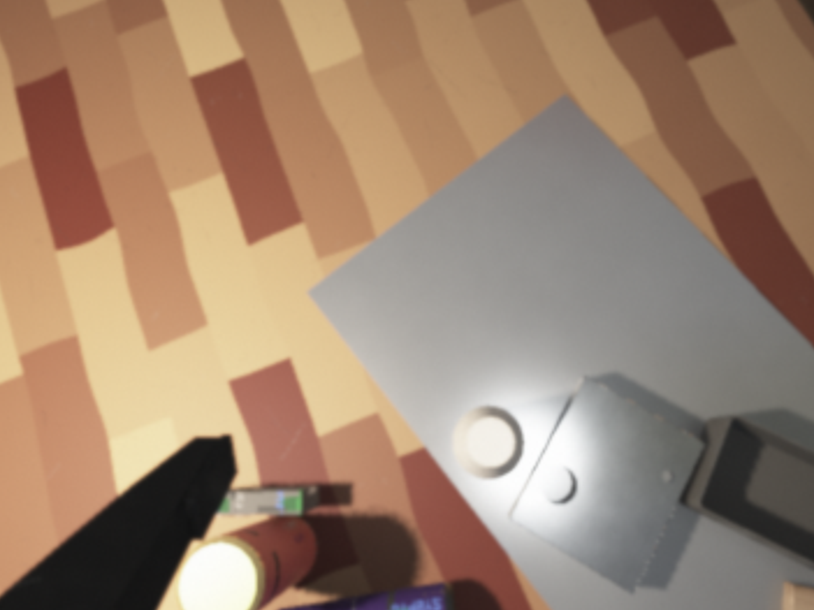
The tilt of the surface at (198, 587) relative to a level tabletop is 0 degrees.
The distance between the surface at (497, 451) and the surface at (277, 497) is 17.6 centimeters.
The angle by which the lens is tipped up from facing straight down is 14 degrees.
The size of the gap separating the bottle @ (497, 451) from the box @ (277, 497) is 11.6 centimeters.
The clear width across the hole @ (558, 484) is 2.9 centimeters.
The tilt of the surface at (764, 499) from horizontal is 0 degrees.
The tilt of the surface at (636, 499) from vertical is 90 degrees.
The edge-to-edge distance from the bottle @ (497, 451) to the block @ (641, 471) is 1.6 centimeters.
